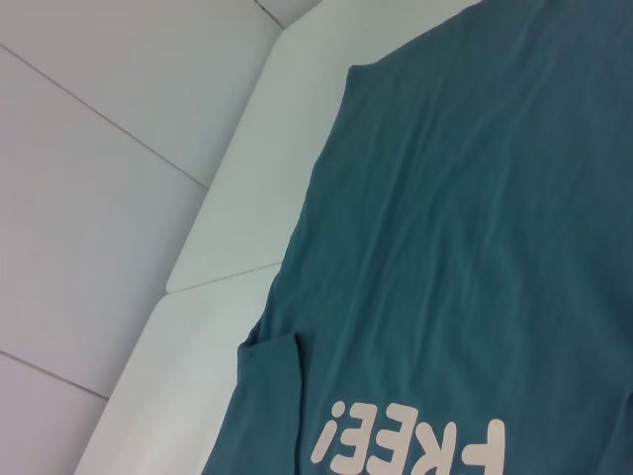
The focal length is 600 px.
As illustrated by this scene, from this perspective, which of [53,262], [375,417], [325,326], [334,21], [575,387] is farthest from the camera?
[334,21]

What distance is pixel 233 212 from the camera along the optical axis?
0.895 meters

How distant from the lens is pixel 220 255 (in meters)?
0.847

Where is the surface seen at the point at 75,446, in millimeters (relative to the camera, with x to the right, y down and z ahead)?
(-362, 304, 889)

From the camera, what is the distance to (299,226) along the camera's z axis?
2.292ft

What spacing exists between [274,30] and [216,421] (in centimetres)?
83.9

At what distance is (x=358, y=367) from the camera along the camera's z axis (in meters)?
0.496

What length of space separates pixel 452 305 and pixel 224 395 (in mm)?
298

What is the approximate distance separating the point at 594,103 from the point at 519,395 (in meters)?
0.230

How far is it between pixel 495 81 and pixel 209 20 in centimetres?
70.4

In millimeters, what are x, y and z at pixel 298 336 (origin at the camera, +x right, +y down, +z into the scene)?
(-23, 95, 587)

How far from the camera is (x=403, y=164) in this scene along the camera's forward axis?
0.606 meters

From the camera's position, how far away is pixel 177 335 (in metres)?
0.812

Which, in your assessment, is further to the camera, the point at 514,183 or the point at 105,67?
the point at 105,67

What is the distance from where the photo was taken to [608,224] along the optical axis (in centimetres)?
38.8

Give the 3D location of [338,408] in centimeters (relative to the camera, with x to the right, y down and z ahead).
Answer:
(1.4, 13.7, 49.1)

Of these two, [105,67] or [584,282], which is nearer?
[584,282]

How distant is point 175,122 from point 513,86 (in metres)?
0.664

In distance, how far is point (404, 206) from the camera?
22.37 inches

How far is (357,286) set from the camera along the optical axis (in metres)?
0.555

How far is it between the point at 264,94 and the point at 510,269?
0.756m

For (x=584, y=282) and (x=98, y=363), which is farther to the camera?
(x=98, y=363)

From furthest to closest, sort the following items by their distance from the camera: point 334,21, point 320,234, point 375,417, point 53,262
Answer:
1. point 334,21
2. point 53,262
3. point 320,234
4. point 375,417
